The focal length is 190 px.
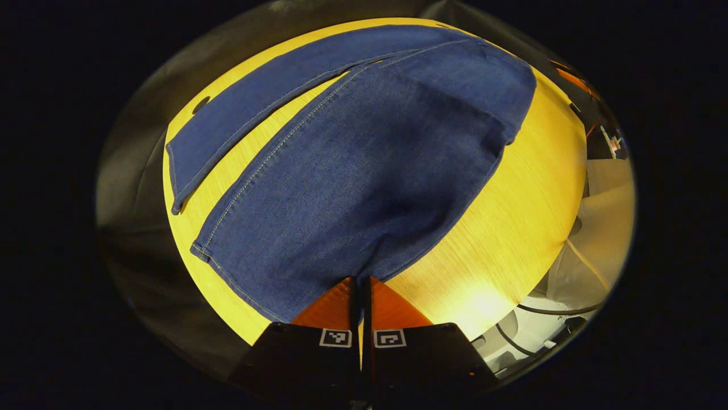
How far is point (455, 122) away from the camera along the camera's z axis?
0.444 ft

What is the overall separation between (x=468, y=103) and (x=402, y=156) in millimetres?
110

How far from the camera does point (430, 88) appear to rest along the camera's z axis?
5.58 inches

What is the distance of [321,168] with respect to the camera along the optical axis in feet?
0.455

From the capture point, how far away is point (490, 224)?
126mm

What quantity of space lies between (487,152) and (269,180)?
0.196 metres

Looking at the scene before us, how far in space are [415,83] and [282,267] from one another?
23.7 centimetres

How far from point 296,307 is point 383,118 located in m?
0.199

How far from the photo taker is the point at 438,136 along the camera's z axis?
13.5 cm

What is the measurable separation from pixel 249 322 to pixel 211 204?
0.155m

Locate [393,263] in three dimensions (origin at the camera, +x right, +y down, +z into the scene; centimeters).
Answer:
(2.2, 4.5, 12.5)

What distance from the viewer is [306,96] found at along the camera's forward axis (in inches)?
6.26

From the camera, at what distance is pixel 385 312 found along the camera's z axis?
82mm

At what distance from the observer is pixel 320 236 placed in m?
0.131

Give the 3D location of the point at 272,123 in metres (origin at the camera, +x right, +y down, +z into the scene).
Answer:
(-0.098, -0.105, 0.159)

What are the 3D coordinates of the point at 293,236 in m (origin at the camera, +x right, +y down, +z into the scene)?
(-0.054, 0.024, 0.133)

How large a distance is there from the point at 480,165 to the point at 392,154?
0.078m

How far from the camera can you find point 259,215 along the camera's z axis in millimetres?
138
